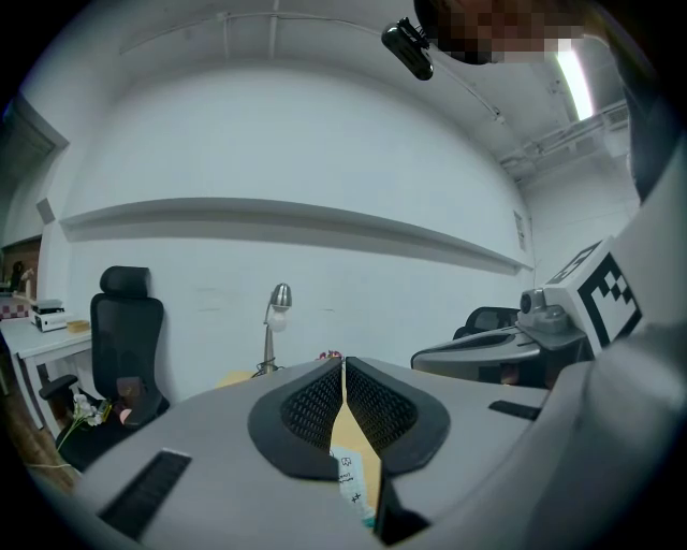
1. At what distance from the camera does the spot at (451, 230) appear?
100.7 cm
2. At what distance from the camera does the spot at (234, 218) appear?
75.2 cm
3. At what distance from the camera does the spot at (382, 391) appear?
7.0 cm
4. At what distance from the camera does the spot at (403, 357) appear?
99.0 cm
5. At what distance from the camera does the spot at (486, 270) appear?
136.5 cm
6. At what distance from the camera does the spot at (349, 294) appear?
91.2 cm
